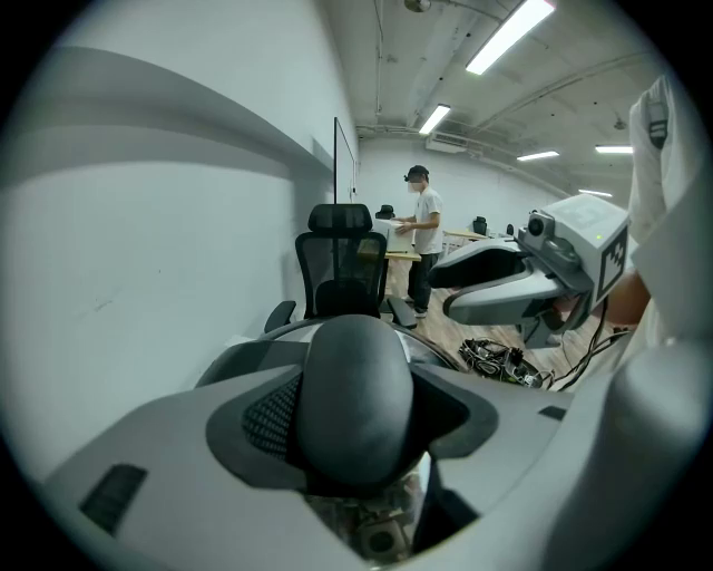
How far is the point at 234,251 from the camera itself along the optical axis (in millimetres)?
577

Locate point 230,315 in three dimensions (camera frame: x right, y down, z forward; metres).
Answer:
(-0.490, 0.119, 0.561)

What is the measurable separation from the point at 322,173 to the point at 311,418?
183.0 centimetres

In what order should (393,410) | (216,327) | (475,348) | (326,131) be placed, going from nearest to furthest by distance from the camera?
(393,410), (216,327), (326,131), (475,348)

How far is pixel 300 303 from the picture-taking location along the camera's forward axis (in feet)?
4.123

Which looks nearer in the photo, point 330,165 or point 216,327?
point 216,327

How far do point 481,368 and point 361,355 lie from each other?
1548mm

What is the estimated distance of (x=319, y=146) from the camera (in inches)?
38.24

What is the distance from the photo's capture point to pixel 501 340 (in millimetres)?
1410

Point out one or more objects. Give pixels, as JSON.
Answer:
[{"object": "person", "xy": [423, 229]}]

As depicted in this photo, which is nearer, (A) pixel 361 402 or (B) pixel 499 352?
(A) pixel 361 402

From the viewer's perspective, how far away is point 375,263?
3.200ft

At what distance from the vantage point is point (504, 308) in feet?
0.324

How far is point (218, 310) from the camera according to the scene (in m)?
0.506

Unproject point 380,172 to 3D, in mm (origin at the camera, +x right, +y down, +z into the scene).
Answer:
(685, -3119, 4123)

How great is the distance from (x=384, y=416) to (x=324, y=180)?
82.28 inches

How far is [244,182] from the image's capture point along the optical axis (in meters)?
0.572

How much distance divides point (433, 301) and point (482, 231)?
12.405 feet
